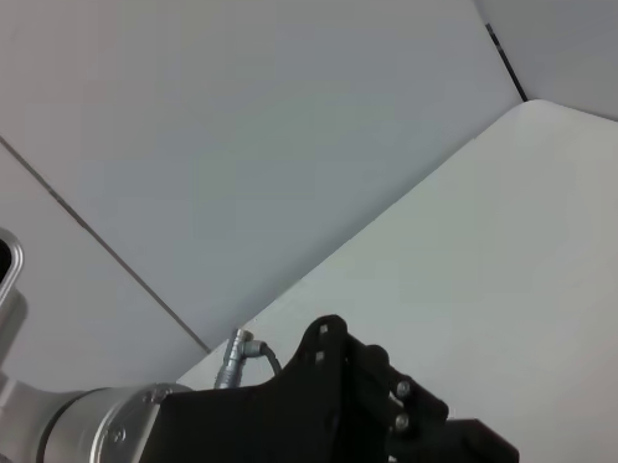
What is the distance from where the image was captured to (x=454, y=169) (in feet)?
2.355

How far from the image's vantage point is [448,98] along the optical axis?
73.3 cm

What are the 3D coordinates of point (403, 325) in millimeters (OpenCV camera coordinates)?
(75, 75, 595)

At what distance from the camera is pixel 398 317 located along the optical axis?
1.989ft

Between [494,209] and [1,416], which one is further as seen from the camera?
[494,209]

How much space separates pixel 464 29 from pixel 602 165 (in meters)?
0.199

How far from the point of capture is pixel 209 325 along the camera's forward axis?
28.94 inches

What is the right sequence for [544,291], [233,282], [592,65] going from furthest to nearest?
[233,282], [592,65], [544,291]

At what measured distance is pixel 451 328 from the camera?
56.1 centimetres

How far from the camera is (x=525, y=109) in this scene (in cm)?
72.7

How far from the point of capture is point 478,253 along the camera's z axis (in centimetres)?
60.5

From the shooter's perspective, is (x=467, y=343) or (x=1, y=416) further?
(x=467, y=343)

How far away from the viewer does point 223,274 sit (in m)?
0.721

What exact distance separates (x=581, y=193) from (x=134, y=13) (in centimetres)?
38.3

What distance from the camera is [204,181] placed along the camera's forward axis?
680 mm

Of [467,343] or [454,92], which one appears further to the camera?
[454,92]

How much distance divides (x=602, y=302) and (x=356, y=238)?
268 millimetres

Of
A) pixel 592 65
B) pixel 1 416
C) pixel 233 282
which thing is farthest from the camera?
pixel 233 282

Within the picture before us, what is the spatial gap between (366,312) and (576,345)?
0.631 ft

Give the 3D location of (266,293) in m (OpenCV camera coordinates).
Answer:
(-0.042, 0.061, 0.742)

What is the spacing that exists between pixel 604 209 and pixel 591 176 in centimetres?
4.6

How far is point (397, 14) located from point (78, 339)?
41.6 cm

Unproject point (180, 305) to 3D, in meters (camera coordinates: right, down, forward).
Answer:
(-0.122, 0.071, 0.718)
